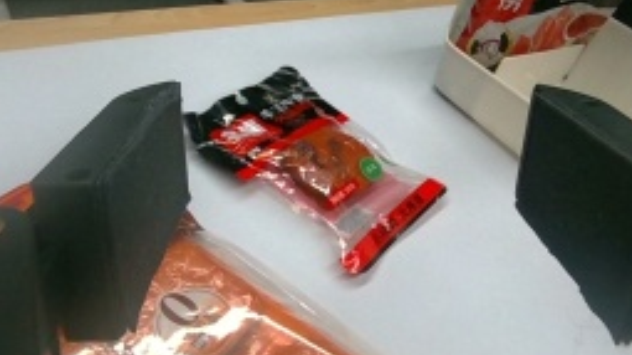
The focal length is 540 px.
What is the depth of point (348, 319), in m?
0.280
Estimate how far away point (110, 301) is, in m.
0.076
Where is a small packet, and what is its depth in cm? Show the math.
Location: (268, 132)
Endpoints: (229, 94), (401, 232)
Size in pixels = sqrt((401 - 229)**2 + (232 - 94)**2) = 221 px
Physical size ~ 15.4 cm
Distance from the camera = focal length * physical size / size in pixels = 540 * 15.4 / 221 = 37.6 cm
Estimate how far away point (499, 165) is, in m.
0.424
